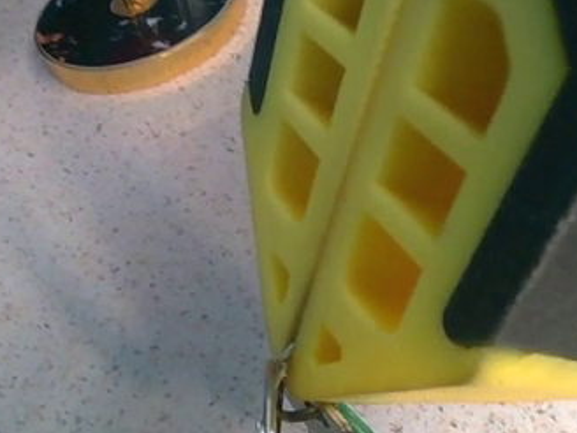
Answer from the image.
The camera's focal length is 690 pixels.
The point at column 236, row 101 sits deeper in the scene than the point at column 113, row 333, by 9.5 cm.
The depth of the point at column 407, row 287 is 7.6 cm.
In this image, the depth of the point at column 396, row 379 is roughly 6.9 cm.
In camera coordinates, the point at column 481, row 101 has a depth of 6.6 cm.
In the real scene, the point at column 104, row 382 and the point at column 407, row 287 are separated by 27.1 cm, point to point.
